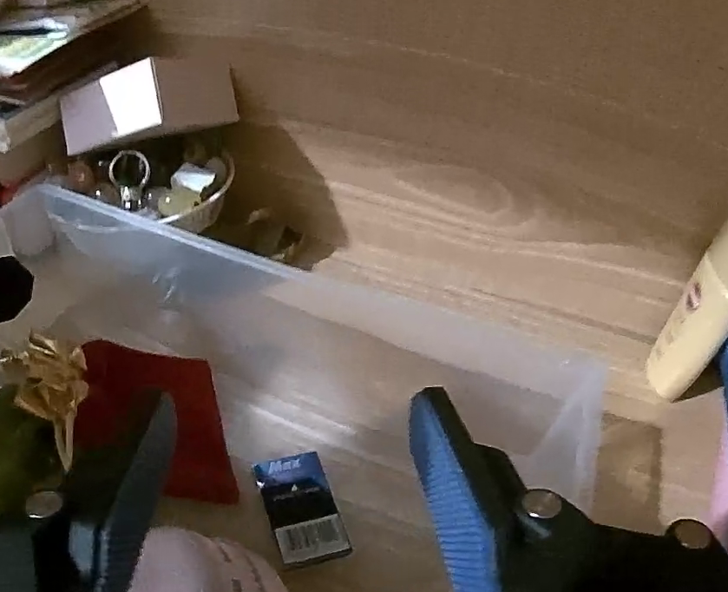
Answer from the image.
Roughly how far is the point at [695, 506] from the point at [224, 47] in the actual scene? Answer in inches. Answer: 13.9 inches
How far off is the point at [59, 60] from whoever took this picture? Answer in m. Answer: 0.230 meters
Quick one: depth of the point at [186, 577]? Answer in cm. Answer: 11.6 centimeters
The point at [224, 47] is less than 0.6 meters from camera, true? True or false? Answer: true
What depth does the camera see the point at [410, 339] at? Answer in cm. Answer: 19.5 centimeters
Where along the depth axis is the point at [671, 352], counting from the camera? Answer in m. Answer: 0.257 meters
